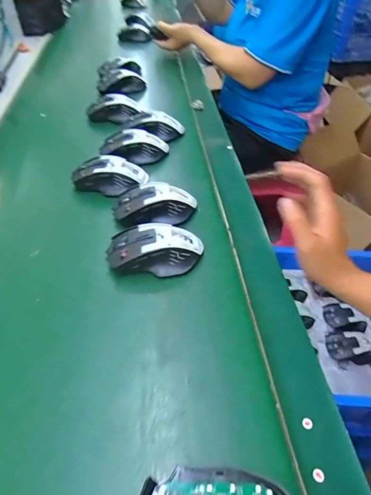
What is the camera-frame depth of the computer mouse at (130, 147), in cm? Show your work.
Edge pixels: (107, 137), (166, 155)
Real span across the line of sight: about 10.9 cm
Apparent span = sqrt((166 - 107)^2 + (155 - 137)^2) = 62 px
Focal length: about 350 px
Distance = focal length * real span / apparent span = 350 * 10.9 / 62 = 61.5 cm
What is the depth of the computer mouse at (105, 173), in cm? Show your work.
Edge pixels: (76, 168), (147, 182)
Real span across the line of sight: about 11.4 cm
Apparent span = sqrt((147 - 76)^2 + (182 - 168)^2) = 72 px
Distance = focal length * real span / apparent span = 350 * 11.4 / 72 = 55.4 cm
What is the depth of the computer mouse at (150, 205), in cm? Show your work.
Edge pixels: (113, 207), (197, 203)
Real span across the line of sight: about 11.9 cm
Apparent span = sqrt((197 - 113)^2 + (207 - 203)^2) = 84 px
Distance = focal length * real span / apparent span = 350 * 11.9 / 84 = 49.6 cm
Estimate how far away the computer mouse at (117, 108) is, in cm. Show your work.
Edge pixels: (88, 107), (141, 111)
Real span across the line of sight: about 10.9 cm
Apparent span = sqrt((141 - 88)^2 + (111 - 107)^2) = 53 px
Distance = focal length * real span / apparent span = 350 * 10.9 / 53 = 72.0 cm
